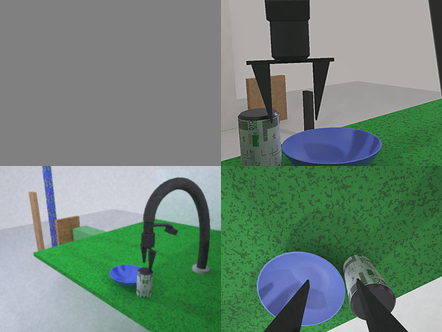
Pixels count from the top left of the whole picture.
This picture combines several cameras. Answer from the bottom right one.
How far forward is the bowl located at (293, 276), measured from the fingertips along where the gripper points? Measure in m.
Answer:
0.107 m
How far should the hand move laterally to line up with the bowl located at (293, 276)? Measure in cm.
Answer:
9.5 cm to the left
